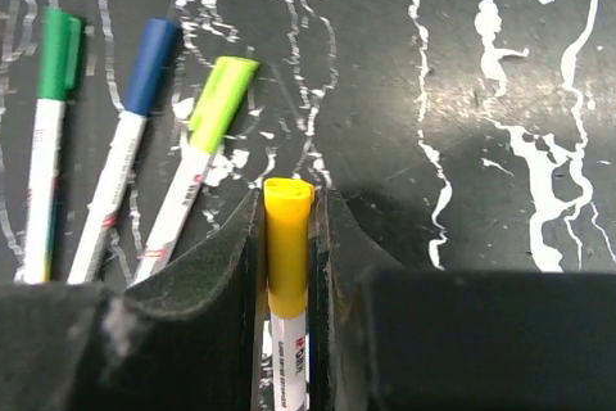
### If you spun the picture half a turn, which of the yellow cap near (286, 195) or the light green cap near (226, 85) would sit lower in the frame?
The light green cap

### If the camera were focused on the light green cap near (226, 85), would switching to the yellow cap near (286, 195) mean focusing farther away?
No

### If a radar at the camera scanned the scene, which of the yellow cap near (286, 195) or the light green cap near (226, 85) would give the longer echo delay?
The light green cap

